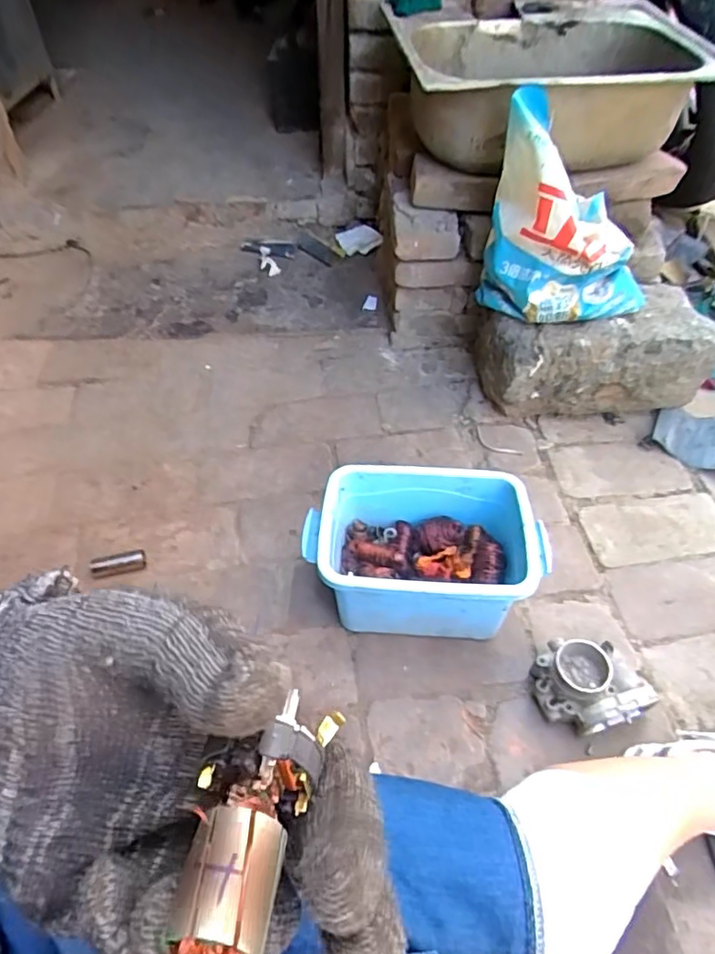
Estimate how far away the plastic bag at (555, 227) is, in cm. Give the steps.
Edge pixels: (540, 87), (540, 323)
Actual span ≈ 34.6 cm
Span in the image = 323 - 87 = 236 px
Focal length ≈ 560 px
Depth = focal length * actual span / span in the image = 560 * 34.6 / 236 = 82.1 cm
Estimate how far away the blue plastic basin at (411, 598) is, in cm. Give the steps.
Edge pixels: (301, 552), (551, 552)
Actual span ≈ 33.2 cm
Span in the image = 551 - 301 = 250 px
Depth = focal length * actual span / span in the image = 560 * 33.2 / 250 = 74.4 cm
